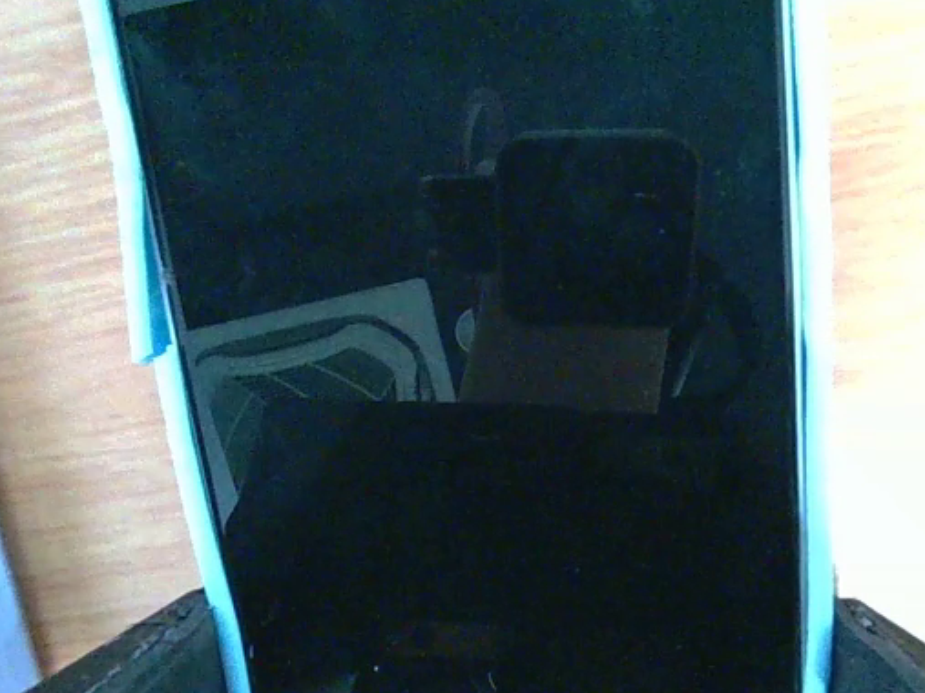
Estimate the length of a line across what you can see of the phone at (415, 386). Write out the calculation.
True size ≈ 7.0 cm
Edges: (184, 390), (799, 380)
Apparent size = √((799 − 184)² + (390 − 380)²) = 615 px
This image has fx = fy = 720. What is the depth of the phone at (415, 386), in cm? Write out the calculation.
Distance from the camera = focal length × true size ÷ apparent size = 720 × 7.0 ÷ 615 = 8.2 cm
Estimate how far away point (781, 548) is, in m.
0.08
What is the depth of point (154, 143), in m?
0.08
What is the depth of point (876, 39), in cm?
8.3
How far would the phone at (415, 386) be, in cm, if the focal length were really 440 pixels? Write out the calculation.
Distance from the camera = focal length × true size ÷ apparent size = 440 × 7.0 ÷ 615 = 5.0 cm
